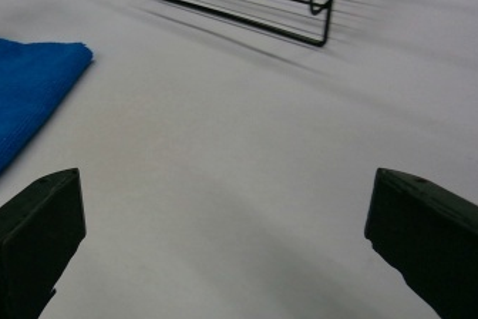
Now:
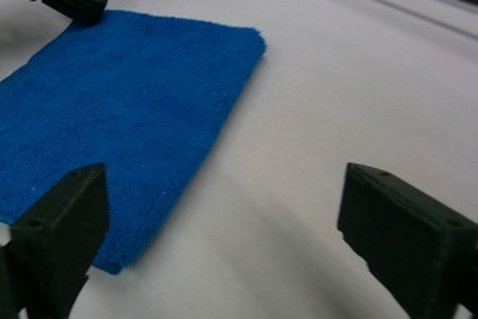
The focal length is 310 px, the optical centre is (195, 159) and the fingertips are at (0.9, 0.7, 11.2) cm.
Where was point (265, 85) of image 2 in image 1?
[91, 77]
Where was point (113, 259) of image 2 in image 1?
out of view
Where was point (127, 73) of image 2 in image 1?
out of view
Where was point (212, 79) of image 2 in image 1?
[48, 74]
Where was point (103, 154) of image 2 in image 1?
out of view
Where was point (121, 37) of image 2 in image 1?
out of view
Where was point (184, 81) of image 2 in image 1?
[30, 79]
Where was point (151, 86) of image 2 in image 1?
[10, 85]
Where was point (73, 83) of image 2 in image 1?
out of view
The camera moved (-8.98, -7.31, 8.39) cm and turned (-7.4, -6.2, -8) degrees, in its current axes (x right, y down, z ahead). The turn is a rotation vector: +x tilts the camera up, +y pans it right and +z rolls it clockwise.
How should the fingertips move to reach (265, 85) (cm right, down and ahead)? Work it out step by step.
Match in image 1: (91, 77)
Lens distortion: small
Without the rotation = (91, 77) rotated by (7.4, 6.2, 8) degrees = (139, 24)
Shift in x = 139 - 265 = -126 px
Pixels from centre = 139 - 195 = -56 px
Depth = (focal length * move right - pixels from centre * move ahead) / shift = (310 * (-8.98) - (-56) * 8.39) / (-126) = (-2783.8 - (-469.84)) / (-126) = -2313.96 / (-126) = 18.4 cm
Right of the camera = (x - centre x) * depth / focal length = (265 - 195) * 18.4 / 310 = 4.2 cm
Down from the camera = (y - centre y) * depth / focal length = (85 - 159) * 18.4 / 310 = -4.4 cm
Offset = (right, down, depth) - fingertips = (4.2, -4.4, 18.4) - (0.9, 0.7, 11.2) = (3.3, -5.1, 7.2) cm
Between the fingers? no
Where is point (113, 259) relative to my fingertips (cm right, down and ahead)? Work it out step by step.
Match in image 1: out of view, so can't triangulate
Depth by eye: about 12.8 cm
Right of the camera = (x - centre x) * depth / focal length = (113 - 195) * 12.8 / 310 = -3.4 cm
Down from the camera = (y - centre y) * depth / focal length = (259 - 159) * 12.8 / 310 = 4.1 cm
Offset = (right, down, depth) - fingertips = (-3.4, 4.1, 12.8) - (0.9, 0.7, 11.2) = (-4.3, 3.4, 1.6) cm
Between the fingers? no
